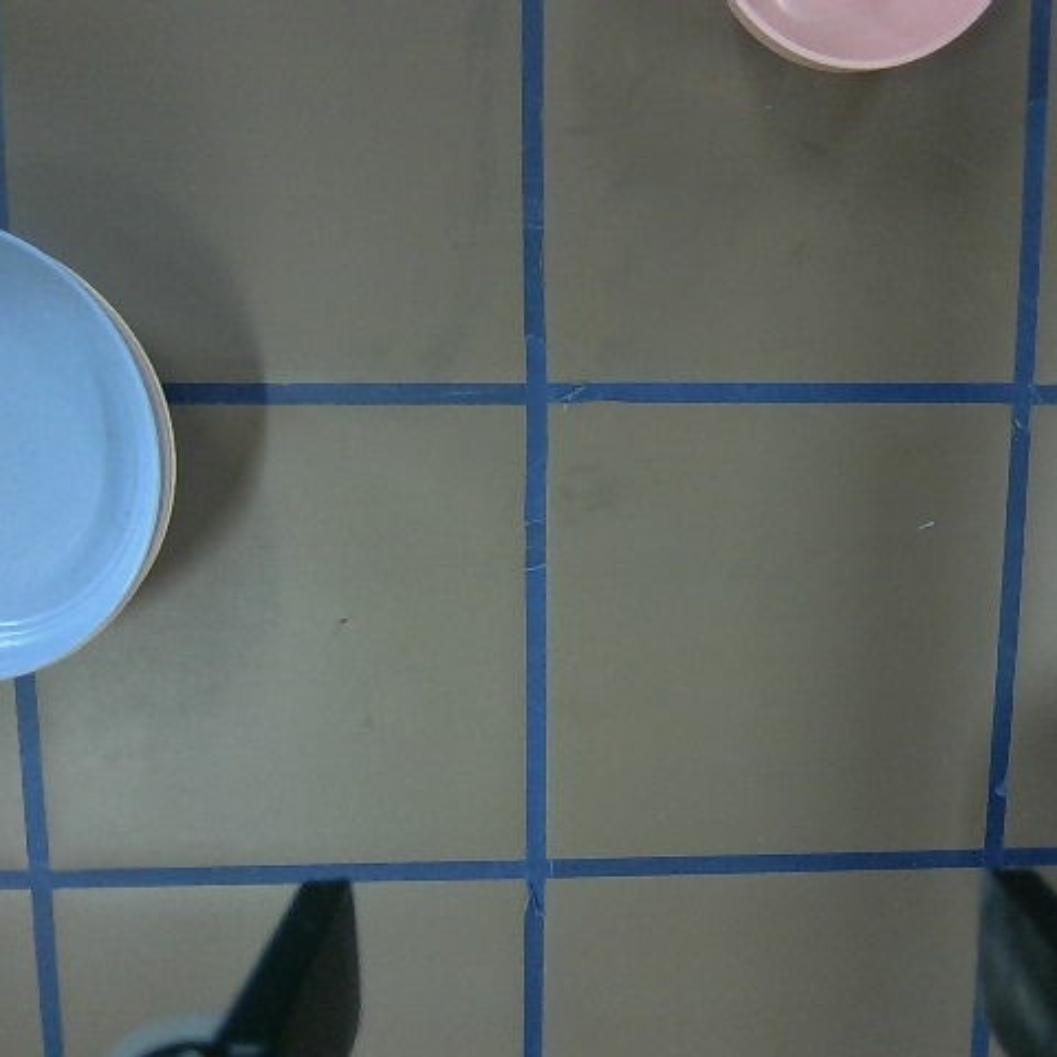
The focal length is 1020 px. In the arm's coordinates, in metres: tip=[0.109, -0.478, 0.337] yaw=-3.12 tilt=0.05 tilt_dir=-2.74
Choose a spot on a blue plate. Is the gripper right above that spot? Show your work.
Blue plate: at (20, 430)
Spot straight below the gripper: (582, 594)
Offset right in the picture ≈ -0.259 m
Offset up in the picture ≈ 0.085 m
Picture right, in the arm's axes = (cos(yaw), sin(yaw)) = (cos(-3.12), sin(-3.12)) = (-1.000, -0.022)
Picture up, in the arm's axes = (-sin(yaw), cos(yaw)) = (0.022, -1.000)
Move = offset right × picture right + offset up × picture up = -0.259 × (-1.000, -0.022) + 0.085 × (0.022, -1.000) = (0.261, -0.079) m
Target = tip + move = (0.109, -0.478) + (0.261, -0.079) = (0.370, -0.557) m
Length of the move = √(0.261² + (-0.079)²) = 0.273 m
Lined up (within 0.02 m)? 0.273 ≥ 0.02, so no
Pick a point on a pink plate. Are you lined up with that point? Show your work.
Pink plate: at (824, 34)
Spot straight below the gripper: (582, 594)
Offset right in the picture ≈ 0.113 m
Offset up in the picture ≈ 0.256 m
Picture right, in the arm's axes = (cos(yaw), sin(yaw)) = (cos(-3.12), sin(-3.12)) = (-1.000, -0.022)
Picture up, in the arm's axes = (-sin(yaw), cos(yaw)) = (0.022, -1.000)
Move = offset right × picture right + offset up × picture up = 0.113 × (-1.000, -0.022) + 0.256 × (0.022, -1.000) = (-0.107, -0.258) m
Target = tip + move = (0.109, -0.478) + (-0.107, -0.258) = (0.002, -0.736) m
Length of the move = √((-0.107)² + (-0.258)²) = 0.279 m
Lined up (within 0.02 m)? 0.279 ≥ 0.02, so no
